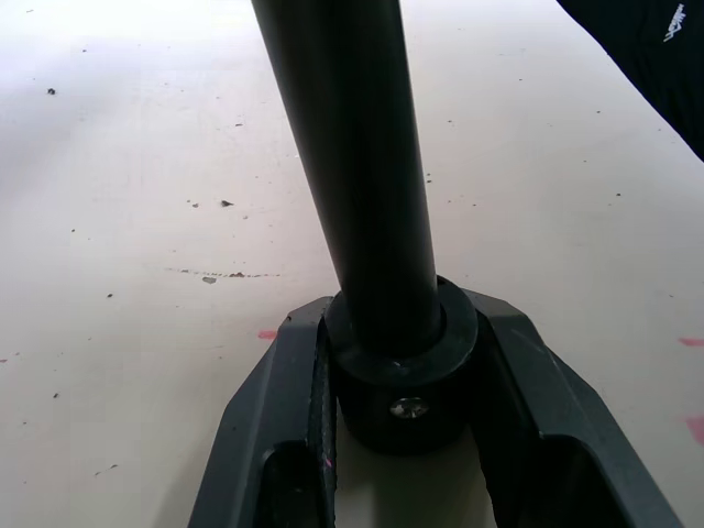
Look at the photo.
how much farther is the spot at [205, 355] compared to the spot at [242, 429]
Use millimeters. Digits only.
44
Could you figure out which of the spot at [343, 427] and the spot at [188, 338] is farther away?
spot at [188, 338]
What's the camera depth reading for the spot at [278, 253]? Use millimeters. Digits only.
128
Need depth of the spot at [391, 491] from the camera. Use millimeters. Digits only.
83
